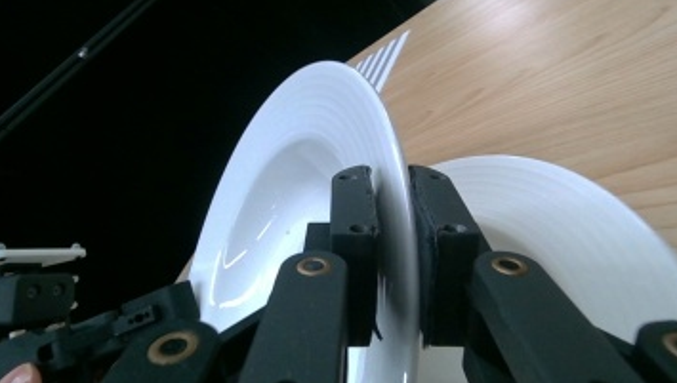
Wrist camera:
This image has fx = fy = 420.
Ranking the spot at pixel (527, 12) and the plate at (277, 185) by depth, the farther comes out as the spot at pixel (527, 12).
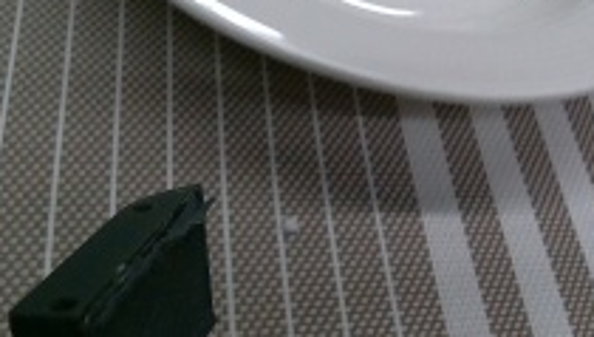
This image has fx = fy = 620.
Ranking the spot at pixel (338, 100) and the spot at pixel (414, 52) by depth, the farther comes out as the spot at pixel (338, 100).
